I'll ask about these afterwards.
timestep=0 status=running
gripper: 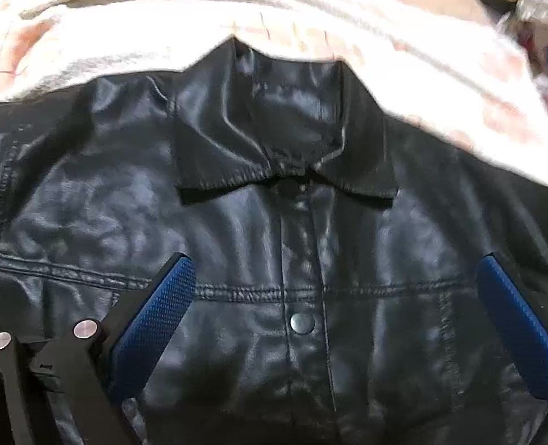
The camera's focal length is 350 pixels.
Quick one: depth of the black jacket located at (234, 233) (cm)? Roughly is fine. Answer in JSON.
{"answer_cm": 25}
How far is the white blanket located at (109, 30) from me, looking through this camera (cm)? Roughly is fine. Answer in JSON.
{"answer_cm": 28}
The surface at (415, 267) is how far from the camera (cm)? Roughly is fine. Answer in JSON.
{"answer_cm": 27}
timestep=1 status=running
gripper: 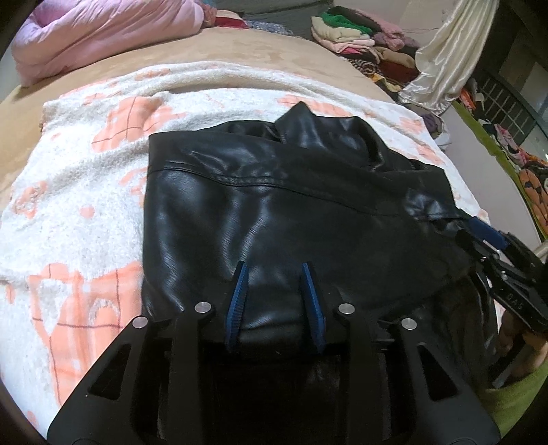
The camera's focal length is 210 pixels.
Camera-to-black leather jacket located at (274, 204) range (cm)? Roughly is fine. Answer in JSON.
{"answer_cm": 14}
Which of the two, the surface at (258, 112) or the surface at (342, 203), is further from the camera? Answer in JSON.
{"answer": "surface at (258, 112)"}
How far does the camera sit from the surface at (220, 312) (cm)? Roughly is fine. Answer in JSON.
{"answer_cm": 7}
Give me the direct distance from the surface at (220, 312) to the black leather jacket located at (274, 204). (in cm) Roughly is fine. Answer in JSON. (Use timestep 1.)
{"answer_cm": 9}
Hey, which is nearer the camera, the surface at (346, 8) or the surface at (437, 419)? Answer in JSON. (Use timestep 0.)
{"answer": "surface at (437, 419)"}
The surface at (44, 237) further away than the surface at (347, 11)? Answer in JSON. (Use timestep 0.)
{"answer": false}
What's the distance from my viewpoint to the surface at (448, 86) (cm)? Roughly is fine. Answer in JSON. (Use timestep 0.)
{"answer_cm": 40}
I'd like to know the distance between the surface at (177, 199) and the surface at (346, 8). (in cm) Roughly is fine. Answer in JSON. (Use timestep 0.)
{"answer_cm": 35}
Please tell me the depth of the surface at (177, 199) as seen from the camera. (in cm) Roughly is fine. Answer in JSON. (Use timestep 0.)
{"answer_cm": 24}
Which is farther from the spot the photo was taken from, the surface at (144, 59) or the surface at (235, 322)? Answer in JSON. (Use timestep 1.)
{"answer": "surface at (144, 59)"}
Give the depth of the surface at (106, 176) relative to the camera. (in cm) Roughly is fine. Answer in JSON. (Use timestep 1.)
{"answer_cm": 16}
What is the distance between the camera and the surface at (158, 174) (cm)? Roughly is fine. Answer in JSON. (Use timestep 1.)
{"answer_cm": 13}
